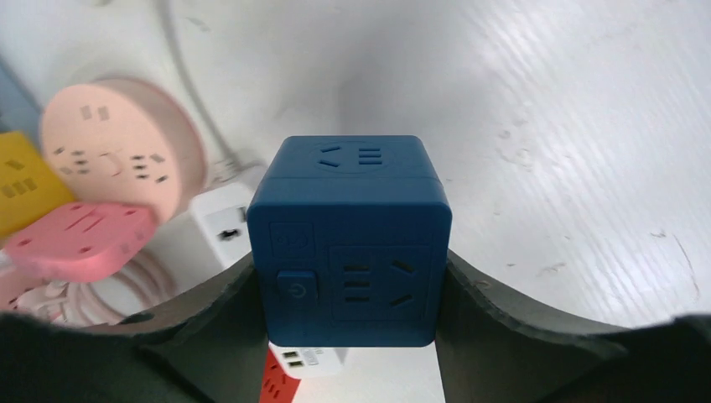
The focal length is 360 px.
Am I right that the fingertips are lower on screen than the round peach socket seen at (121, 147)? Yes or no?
yes

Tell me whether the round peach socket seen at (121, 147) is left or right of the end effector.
left

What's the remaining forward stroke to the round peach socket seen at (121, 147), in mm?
approximately 87 millimeters

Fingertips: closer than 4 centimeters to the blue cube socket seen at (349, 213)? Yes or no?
no

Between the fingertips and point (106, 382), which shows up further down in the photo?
point (106, 382)

